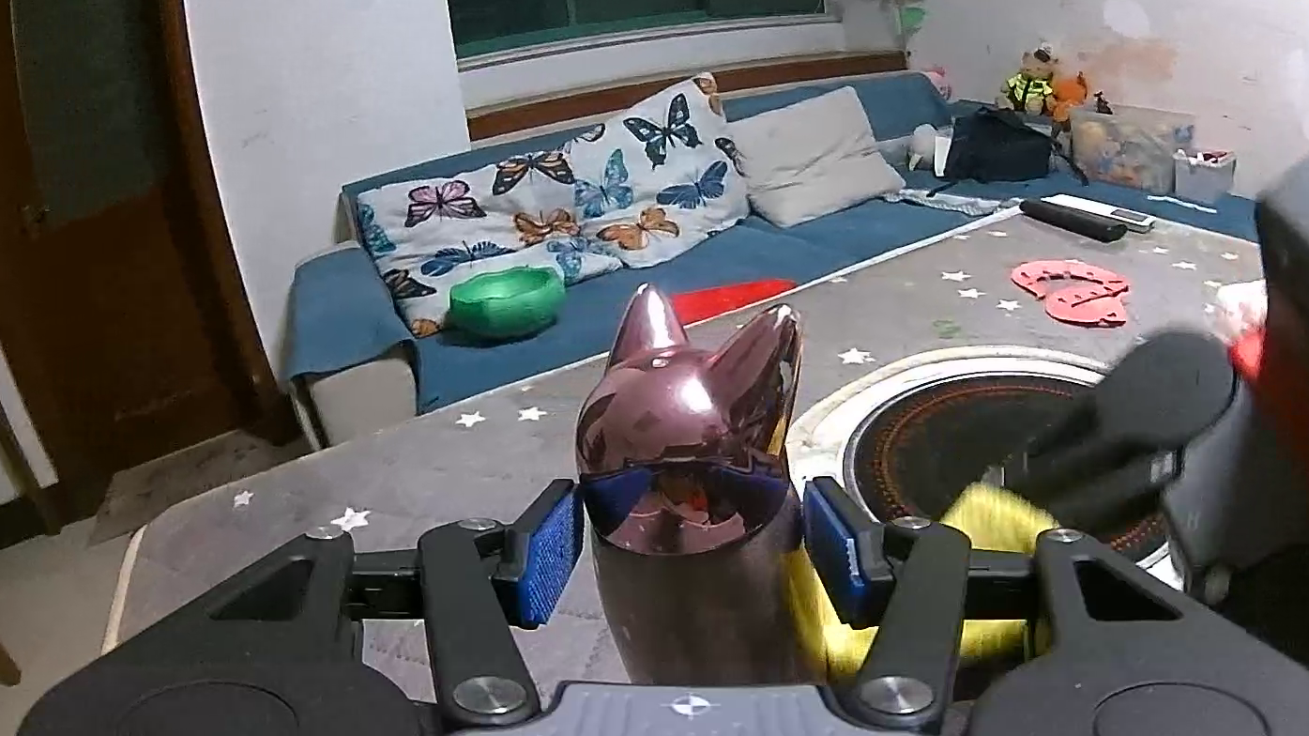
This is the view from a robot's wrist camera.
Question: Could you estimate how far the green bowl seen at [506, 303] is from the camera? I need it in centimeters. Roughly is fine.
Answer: 142cm

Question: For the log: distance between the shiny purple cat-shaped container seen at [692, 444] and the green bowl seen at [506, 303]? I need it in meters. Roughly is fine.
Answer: 1.35m

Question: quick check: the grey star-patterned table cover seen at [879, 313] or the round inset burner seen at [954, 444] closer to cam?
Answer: The round inset burner

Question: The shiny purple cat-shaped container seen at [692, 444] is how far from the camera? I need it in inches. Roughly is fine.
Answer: 5in

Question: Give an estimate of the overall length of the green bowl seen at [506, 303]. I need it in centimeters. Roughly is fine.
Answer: 27cm

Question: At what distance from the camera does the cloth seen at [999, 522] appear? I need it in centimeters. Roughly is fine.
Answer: 18cm

